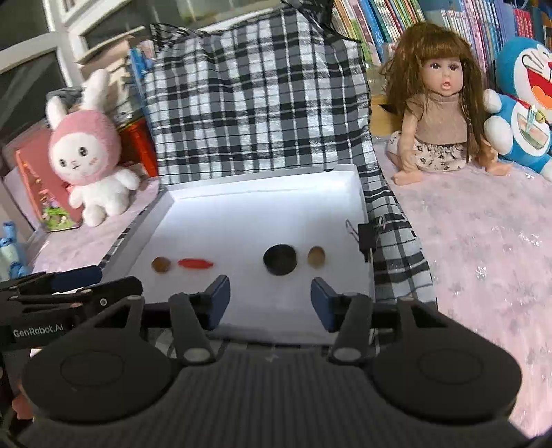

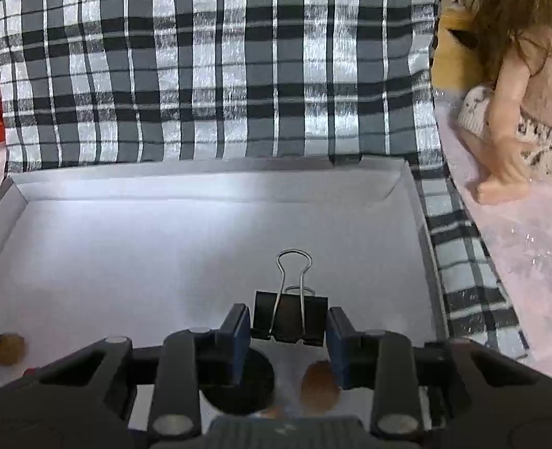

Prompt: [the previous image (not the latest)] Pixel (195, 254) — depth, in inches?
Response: 11.9 inches

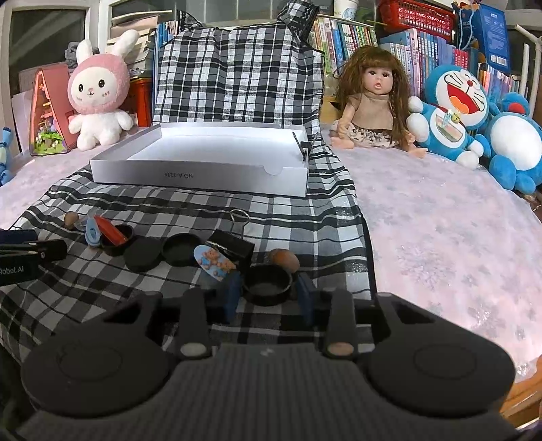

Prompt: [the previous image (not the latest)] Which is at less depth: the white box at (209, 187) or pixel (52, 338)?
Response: pixel (52, 338)

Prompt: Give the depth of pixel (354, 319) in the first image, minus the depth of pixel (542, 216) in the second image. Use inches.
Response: -5.8 inches

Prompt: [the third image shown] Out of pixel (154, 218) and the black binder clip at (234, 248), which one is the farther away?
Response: pixel (154, 218)

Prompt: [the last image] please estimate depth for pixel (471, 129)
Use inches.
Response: 16.4 inches

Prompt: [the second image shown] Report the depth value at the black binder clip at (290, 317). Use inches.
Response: 5.8 inches

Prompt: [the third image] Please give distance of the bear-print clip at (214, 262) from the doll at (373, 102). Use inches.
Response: 18.4 inches

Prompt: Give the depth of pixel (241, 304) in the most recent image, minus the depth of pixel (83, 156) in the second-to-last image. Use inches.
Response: -6.2 inches

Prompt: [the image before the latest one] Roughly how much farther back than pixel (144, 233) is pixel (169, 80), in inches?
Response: 1.6 inches

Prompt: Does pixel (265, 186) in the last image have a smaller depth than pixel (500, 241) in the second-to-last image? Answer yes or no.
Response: no

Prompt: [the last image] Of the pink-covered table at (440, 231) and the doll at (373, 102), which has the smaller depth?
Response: the pink-covered table

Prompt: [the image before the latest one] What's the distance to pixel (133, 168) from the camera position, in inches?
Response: 9.7 inches

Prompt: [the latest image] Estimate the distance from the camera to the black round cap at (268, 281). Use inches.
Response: 6.7 inches

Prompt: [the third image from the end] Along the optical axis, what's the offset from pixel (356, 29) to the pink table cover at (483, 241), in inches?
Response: -5.6 inches

